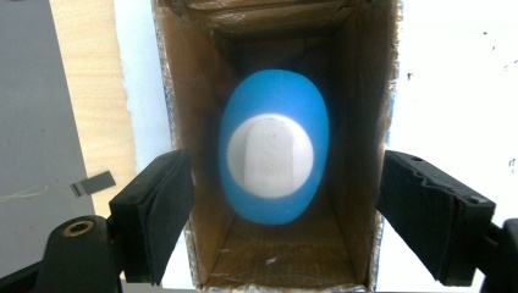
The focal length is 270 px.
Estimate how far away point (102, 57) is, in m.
0.307
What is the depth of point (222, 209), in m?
0.193
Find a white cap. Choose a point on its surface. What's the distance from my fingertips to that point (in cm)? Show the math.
Where the fingertips would meet: pixel (281, 164), depth ≈ 11.4 cm
White cap: pixel (275, 165), depth ≈ 9.5 cm
Ahead = object depth − fingertip depth = 9.5 − 11.4 = -1.9 cm
Right of the fingertips ≈ -0.4 cm
Down from the fingertips ≈ -0.1 cm
Total distance = √(ahead² + right² + down²) = √((-1.9)² + (-0.4)² + (-0.1)²) = 1.9 cm
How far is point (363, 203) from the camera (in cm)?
14.2
